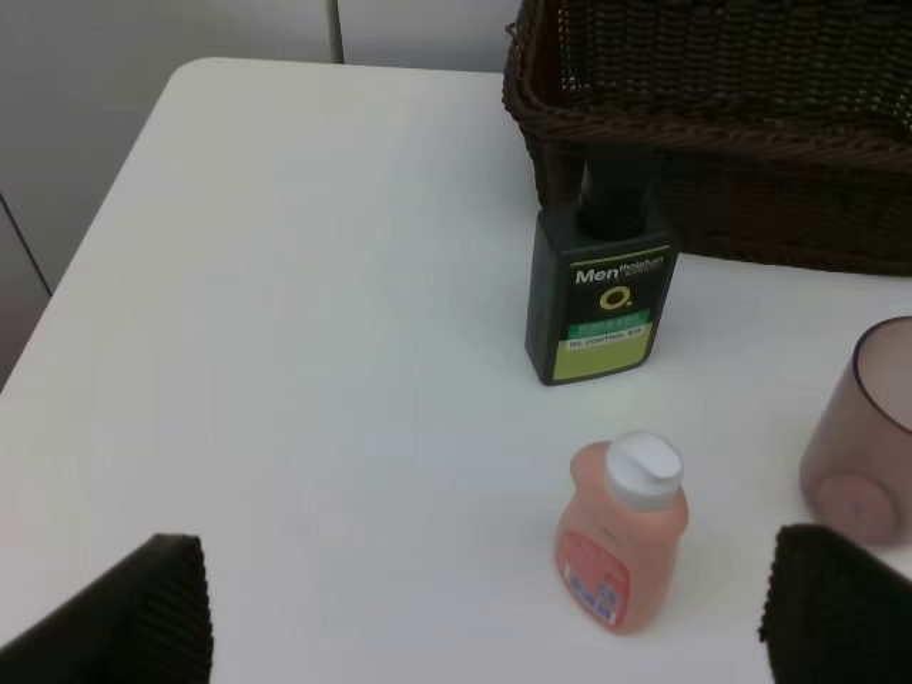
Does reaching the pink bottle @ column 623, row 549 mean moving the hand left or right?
right
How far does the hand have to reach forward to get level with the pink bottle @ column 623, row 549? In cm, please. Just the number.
21.6
